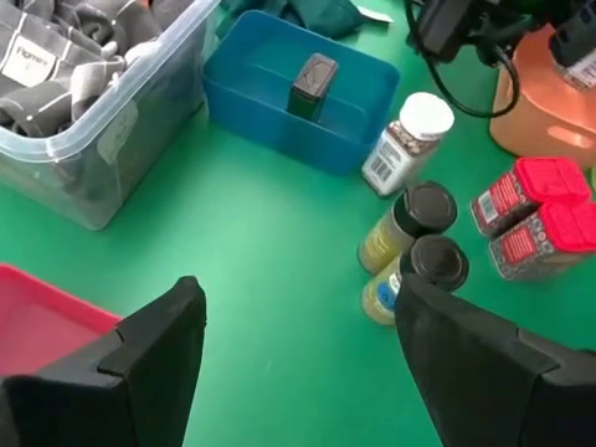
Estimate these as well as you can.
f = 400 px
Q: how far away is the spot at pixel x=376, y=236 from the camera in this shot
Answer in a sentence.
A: The estimated depth of the spot at pixel x=376, y=236 from the camera is 365 millimetres.
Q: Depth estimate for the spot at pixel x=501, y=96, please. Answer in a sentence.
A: The z-distance from the camera to the spot at pixel x=501, y=96 is 503 millimetres.
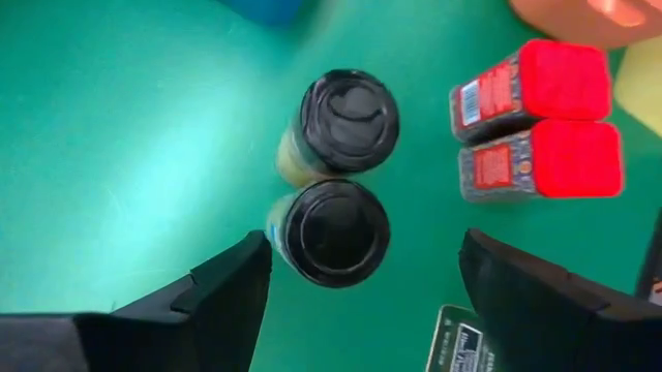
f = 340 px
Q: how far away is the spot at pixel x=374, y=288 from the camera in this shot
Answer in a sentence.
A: The estimated depth of the spot at pixel x=374, y=288 from the camera is 248 millimetres.
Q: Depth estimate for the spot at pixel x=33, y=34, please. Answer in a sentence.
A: The z-distance from the camera to the spot at pixel x=33, y=34 is 201 millimetres.
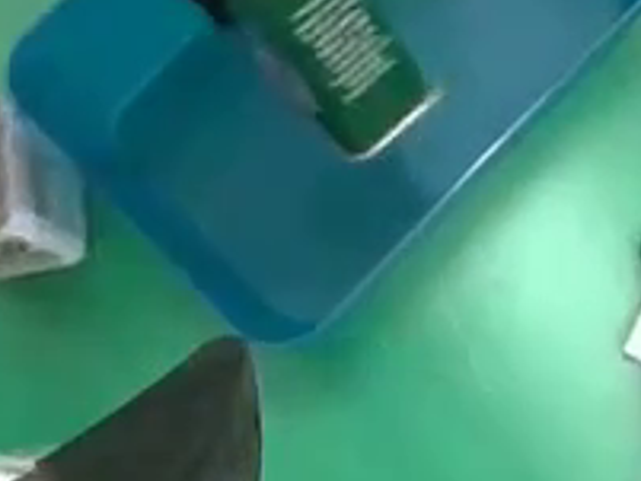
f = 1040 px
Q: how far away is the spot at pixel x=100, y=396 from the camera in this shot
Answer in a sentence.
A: The estimated depth of the spot at pixel x=100, y=396 from the camera is 356 millimetres.
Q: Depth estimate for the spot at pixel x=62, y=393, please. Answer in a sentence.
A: The z-distance from the camera to the spot at pixel x=62, y=393 is 358 millimetres.
